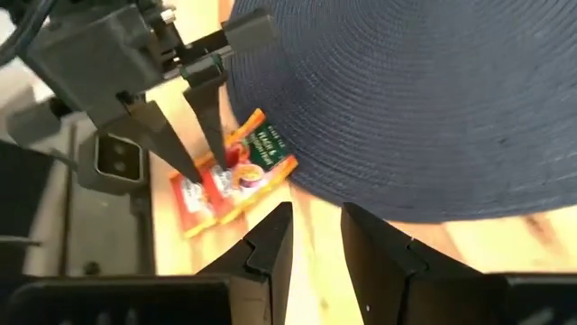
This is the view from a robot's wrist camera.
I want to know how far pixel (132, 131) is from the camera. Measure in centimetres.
About 19.6 cm
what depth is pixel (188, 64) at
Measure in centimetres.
About 18.9 cm
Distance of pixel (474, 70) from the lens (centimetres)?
About 18.7 cm
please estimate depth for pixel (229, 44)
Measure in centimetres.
About 18.5 cm
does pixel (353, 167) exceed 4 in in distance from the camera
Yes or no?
Yes
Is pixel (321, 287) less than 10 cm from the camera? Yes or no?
No
